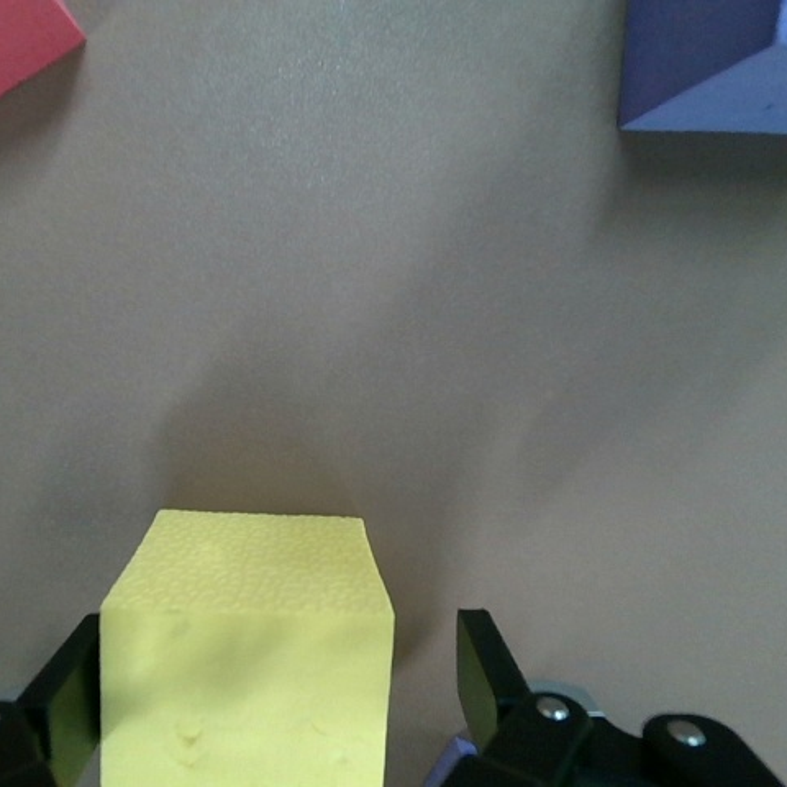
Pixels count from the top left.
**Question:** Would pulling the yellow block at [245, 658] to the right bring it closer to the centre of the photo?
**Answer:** yes

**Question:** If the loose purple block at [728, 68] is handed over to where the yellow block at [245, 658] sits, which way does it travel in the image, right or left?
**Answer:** left

